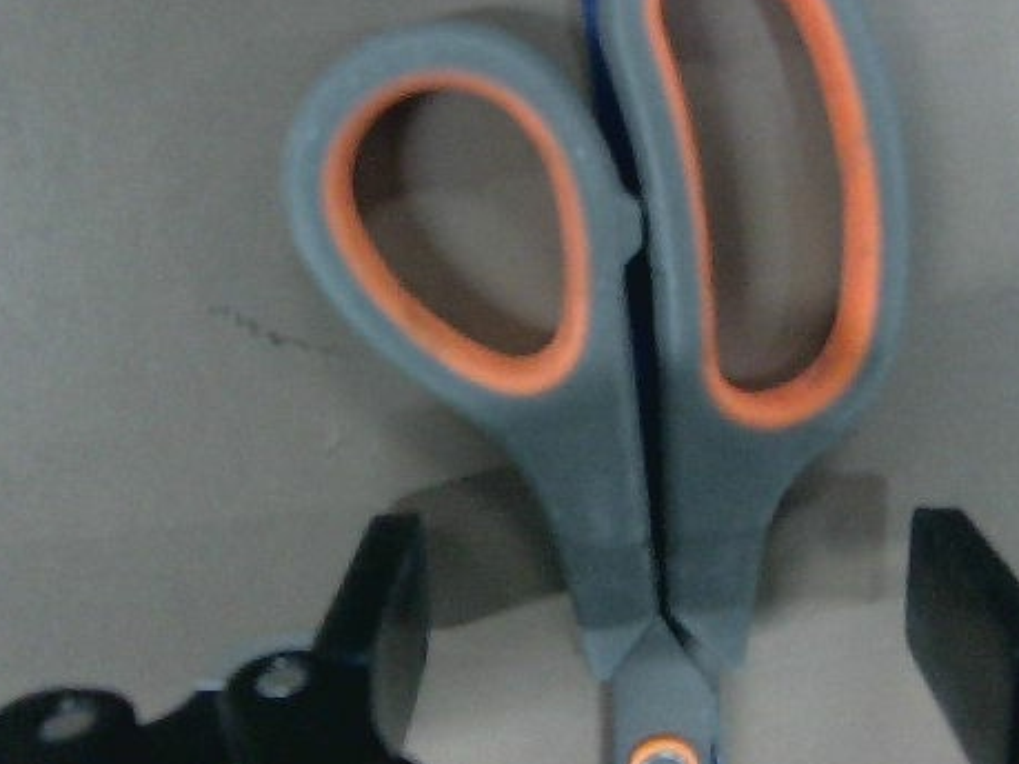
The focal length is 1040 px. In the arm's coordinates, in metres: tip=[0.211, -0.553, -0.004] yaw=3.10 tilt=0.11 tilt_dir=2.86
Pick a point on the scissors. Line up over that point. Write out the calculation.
Scissors: pixel (662, 587)
Going straight down, the gripper lands at: (670, 549)
Gap right in the picture ≈ -0.003 m
Gap up in the picture ≈ -0.001 m
Picture right, in the arm's axes = (cos(yaw), sin(yaw)) = (cos(3.10), sin(3.10)) = (-0.999, 0.042)
Picture up, in the arm's axes = (-sin(yaw), cos(yaw)) = (-0.042, -0.999)
Move = gap right × picture right + gap up × picture up = -0.003 × (-0.999, 0.042) + (-0.001) × (-0.042, -0.999) = (0.003, 0.001) m
Target = tip + move = (0.211, -0.553) + (0.003, 0.001) = (0.214, -0.552) m
Length of the move = √(0.003² + 0.001²) = 0.003 m
Lined up already (within 0.02 m)? 0.003 < 0.02, so yes
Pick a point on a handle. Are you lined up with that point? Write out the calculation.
Handle: pixel (738, 443)
Going straight down, the gripper lands at: (670, 549)
Gap right in the picture ≈ 0.007 m
Gap up in the picture ≈ 0.022 m
Picture right, in the arm's axes = (cos(yaw), sin(yaw)) = (cos(3.10), sin(3.10)) = (-0.999, 0.042)
Picture up, in the arm's axes = (-sin(yaw), cos(yaw)) = (-0.042, -0.999)
Move = gap right × picture right + gap up × picture up = 0.007 × (-0.999, 0.042) + 0.022 × (-0.042, -0.999) = (-0.008, -0.022) m
Target = tip + move = (0.211, -0.553) + (-0.008, -0.022) = (0.203, -0.575) m
Length of the move = √((-0.008)² + (-0.022)²) = 0.023 m
Lined up (within 0.02 m)? 0.023 ≥ 0.02, so no
